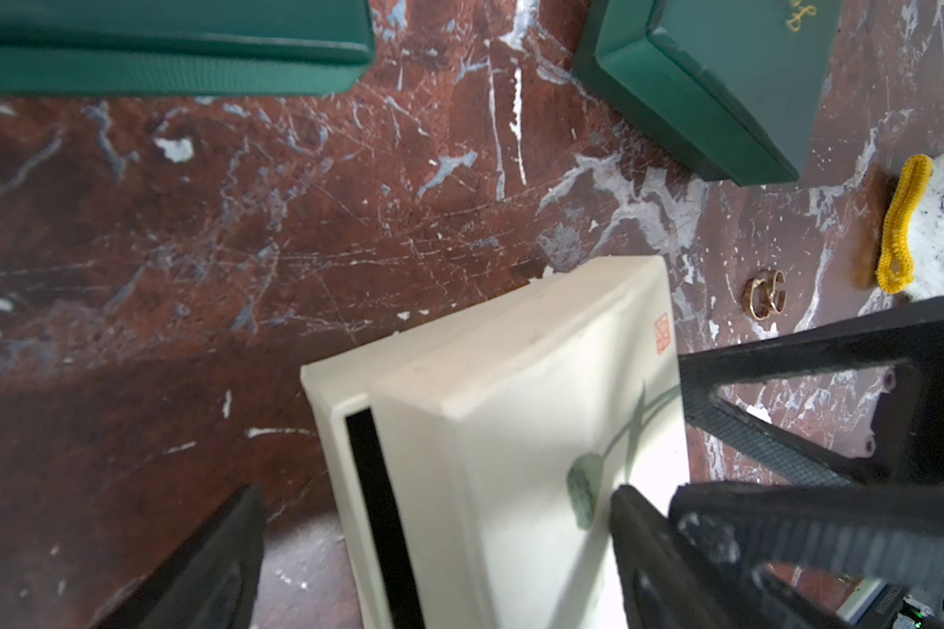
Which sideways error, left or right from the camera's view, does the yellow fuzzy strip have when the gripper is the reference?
right

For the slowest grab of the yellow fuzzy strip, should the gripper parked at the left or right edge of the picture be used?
left

